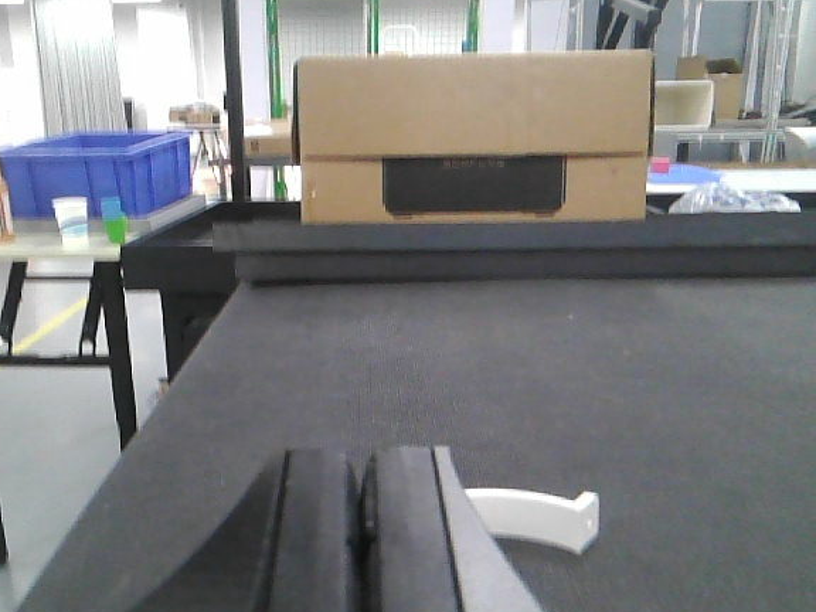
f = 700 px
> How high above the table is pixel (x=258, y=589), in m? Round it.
0.19
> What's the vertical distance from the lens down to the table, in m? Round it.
0.24
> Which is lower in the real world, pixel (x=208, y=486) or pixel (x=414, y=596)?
pixel (x=208, y=486)
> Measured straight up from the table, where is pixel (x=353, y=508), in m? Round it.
0.19
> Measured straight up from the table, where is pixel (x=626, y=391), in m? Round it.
0.00
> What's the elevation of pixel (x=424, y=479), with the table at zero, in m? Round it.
0.19
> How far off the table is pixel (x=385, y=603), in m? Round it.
0.19
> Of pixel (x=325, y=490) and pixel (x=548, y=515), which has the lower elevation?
pixel (x=548, y=515)
